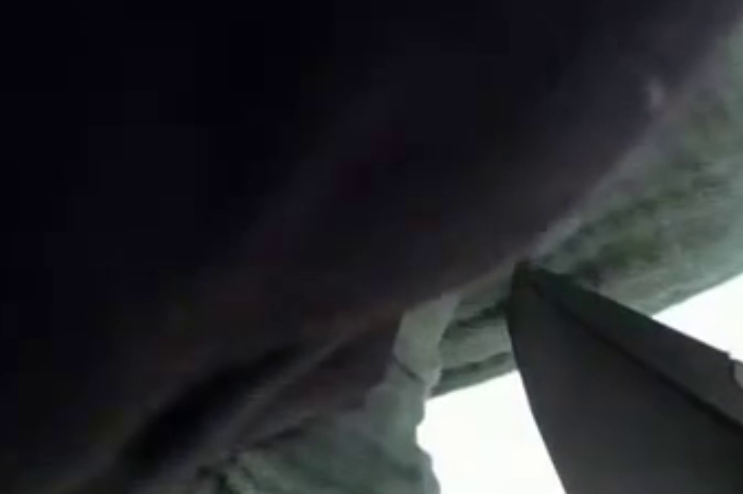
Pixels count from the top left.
EE vertical move in image to aim at the cloth at pixel (693, 199) - Up
left or right the cloth at pixel (693, 199) - Right
